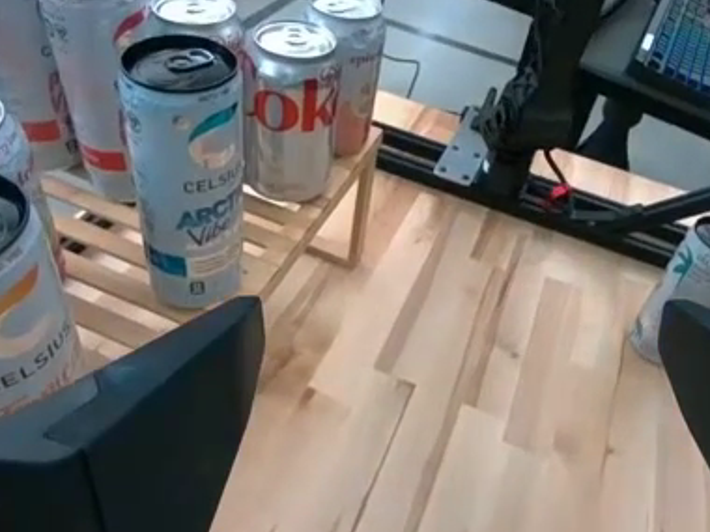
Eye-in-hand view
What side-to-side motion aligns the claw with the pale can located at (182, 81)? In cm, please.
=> 11.7 cm left.
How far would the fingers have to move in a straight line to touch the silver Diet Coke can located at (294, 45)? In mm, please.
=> Approximately 321 mm.
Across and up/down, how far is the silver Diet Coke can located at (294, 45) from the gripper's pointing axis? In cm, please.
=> 8.5 cm left and 2.7 cm up.
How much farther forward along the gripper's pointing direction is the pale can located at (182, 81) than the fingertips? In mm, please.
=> Approximately 189 mm.
